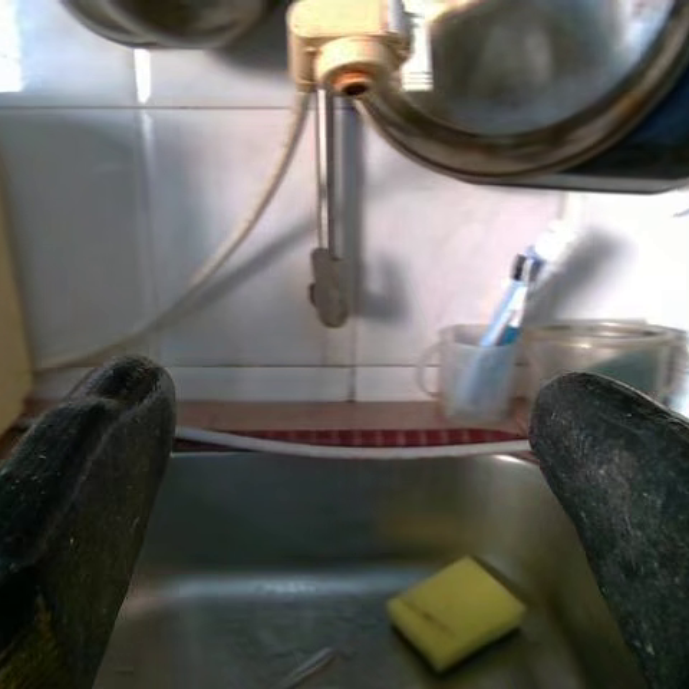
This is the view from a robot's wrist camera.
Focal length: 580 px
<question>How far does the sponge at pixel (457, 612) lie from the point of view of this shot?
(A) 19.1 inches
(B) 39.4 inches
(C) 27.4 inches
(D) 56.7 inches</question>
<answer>(A)</answer>
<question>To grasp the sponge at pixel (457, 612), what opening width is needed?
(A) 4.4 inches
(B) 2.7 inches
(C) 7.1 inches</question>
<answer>(B)</answer>
